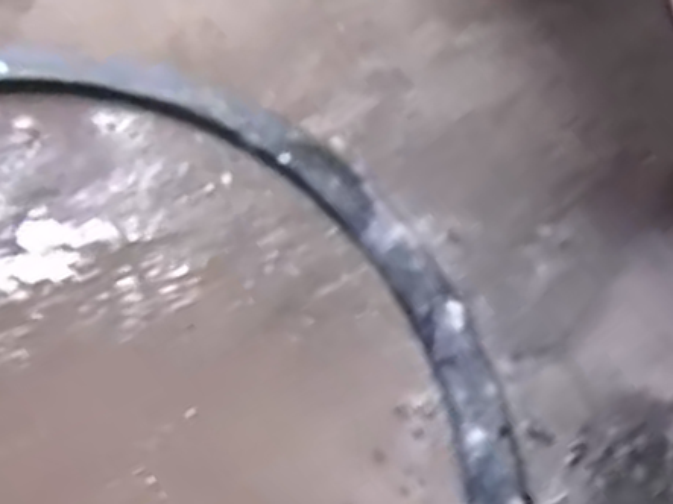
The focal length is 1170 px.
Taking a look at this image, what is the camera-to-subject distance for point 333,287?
3.237ft

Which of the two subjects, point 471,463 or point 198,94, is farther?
point 198,94

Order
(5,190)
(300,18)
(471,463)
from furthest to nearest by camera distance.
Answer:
(300,18), (5,190), (471,463)

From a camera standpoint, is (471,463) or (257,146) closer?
(471,463)

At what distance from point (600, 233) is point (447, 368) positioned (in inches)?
7.69

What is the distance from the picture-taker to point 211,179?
1.036m

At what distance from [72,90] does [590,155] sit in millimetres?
472

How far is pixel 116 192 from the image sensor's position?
1028 mm

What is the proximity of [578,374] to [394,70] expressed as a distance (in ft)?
1.094

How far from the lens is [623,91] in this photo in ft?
3.467

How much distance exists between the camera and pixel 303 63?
111.7 cm

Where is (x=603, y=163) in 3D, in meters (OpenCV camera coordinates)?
(0.237, -0.079, 1.044)

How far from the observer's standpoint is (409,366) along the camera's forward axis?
0.948m

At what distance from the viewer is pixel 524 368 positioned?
0.954 metres

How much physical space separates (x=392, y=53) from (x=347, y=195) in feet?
0.552

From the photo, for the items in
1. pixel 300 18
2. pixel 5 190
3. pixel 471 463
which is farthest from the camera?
pixel 300 18

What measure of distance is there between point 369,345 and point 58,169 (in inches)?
12.51

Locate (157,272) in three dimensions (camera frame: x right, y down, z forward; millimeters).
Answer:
(-153, 18, 994)

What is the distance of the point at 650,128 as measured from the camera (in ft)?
3.432

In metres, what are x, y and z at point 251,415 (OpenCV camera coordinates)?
(-0.068, 0.131, 0.935)

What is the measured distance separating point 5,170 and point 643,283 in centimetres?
56.2

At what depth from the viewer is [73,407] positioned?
0.932 meters

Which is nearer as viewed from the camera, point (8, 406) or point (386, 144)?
point (8, 406)
